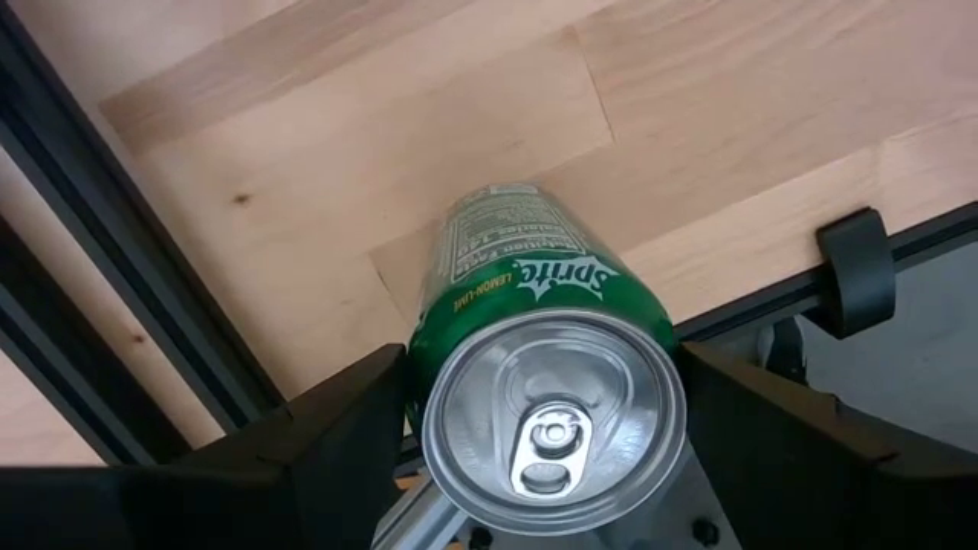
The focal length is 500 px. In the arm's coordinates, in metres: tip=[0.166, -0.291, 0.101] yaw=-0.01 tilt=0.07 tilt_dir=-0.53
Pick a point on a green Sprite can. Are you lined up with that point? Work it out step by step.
Green Sprite can: at (527, 281)
Where the gripper would land: (539, 365)
Offset right in the image ≈ -0.003 m
Offset up in the image ≈ 0.023 m
Image right, in the arm's axes = (cos(yaw), sin(yaw)) = (cos(-0.01), sin(-0.01)) = (1.000, -0.010)
Image up, in the arm's axes = (-sin(yaw), cos(yaw)) = (0.010, 1.000)
Move = offset right * image right + offset up * image up = -0.003 * (1.000, -0.010) + 0.023 * (0.010, 1.000) = (-0.003, 0.023) m
Goal = tip + move = (0.166, -0.291) + (-0.003, 0.023) = (0.163, -0.268) m
Length of the move = sqrt((-0.003)^2 + 0.023^2) = 0.023 m
Lined up (within 0.02 m)? 0.023 >= 0.02, so no
